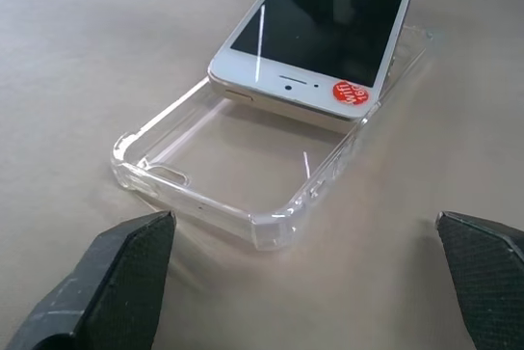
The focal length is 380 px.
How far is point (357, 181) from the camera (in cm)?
12.0
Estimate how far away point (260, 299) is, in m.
0.096
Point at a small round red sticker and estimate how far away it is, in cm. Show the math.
Pixel: (350, 94)
Edge pixels: (332, 89), (368, 98)
Size in the image = sqrt((368 - 332)**2 + (98 - 89)**2) = 37 px
Actual size ~ 1.2 cm
Depth = focal length * actual size / size in the image = 380 * 1.2 / 37 = 12.3 cm
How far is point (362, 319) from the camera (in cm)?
9.3
